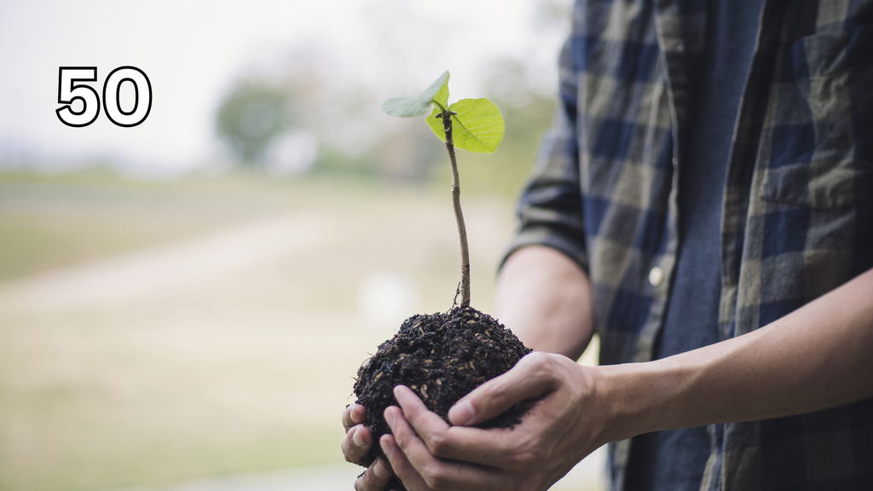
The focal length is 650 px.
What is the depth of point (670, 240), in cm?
49.1
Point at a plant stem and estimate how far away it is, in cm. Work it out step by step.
Location: (459, 210)
Endpoints: (446, 112), (469, 305)
Span in the image = √((469 − 446)² + (305 − 112)²) = 194 px
Physical span ≈ 11.9 cm
Distance from the camera = focal length × physical span ÷ span in the image = 650 × 11.9 ÷ 194 = 39.9 cm
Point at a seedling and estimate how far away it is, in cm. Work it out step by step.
Location: (455, 133)
Endpoints: (442, 73), (469, 306)
Span in the image = √((469 − 442)² + (306 − 73)²) = 235 px
Physical span ≈ 14.6 cm
Distance from the camera = focal length × physical span ÷ span in the image = 650 × 14.6 ÷ 235 = 40.4 cm
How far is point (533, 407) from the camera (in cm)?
33.5
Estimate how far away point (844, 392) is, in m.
0.38
